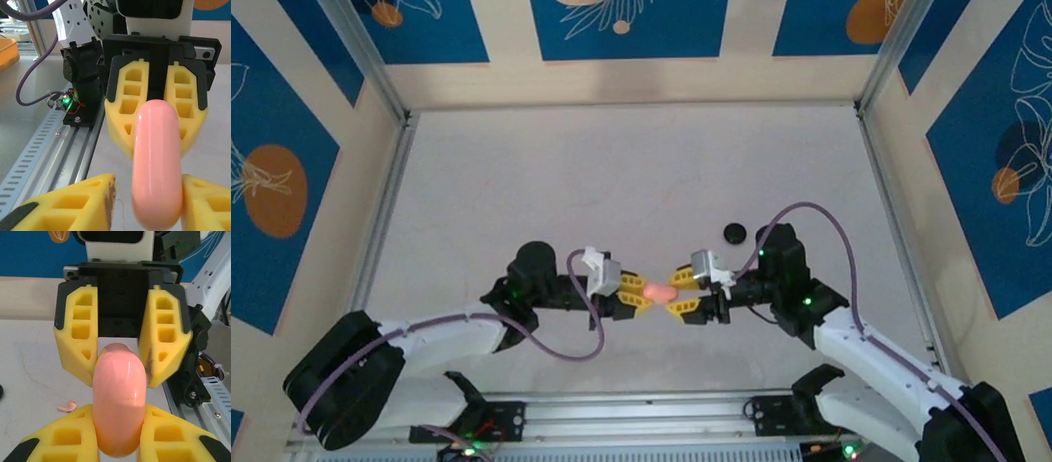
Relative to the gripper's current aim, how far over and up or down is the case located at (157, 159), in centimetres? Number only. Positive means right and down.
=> [0.4, -2.2]
